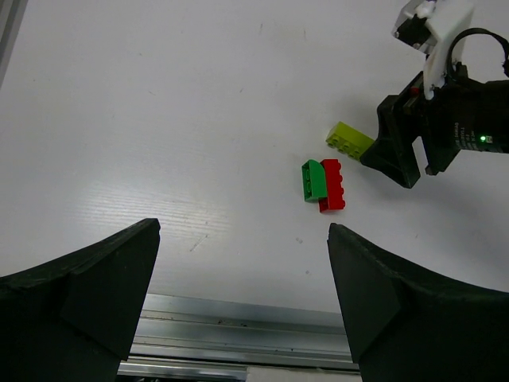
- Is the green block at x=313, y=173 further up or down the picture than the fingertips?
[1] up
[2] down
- 1
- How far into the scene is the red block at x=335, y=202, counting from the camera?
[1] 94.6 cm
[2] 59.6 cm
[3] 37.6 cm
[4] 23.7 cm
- 3
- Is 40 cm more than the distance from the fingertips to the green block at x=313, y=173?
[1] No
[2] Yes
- 2
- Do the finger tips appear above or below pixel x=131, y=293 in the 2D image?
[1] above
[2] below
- 1
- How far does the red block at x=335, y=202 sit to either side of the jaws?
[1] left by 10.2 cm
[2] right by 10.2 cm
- 2
